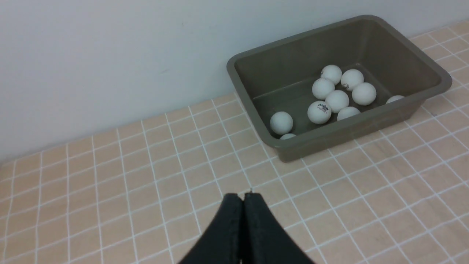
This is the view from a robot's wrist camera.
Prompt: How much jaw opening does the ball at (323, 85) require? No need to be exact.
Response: It's about 4 cm across.

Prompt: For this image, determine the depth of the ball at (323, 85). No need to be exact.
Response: Roughly 61 cm from the viewpoint.

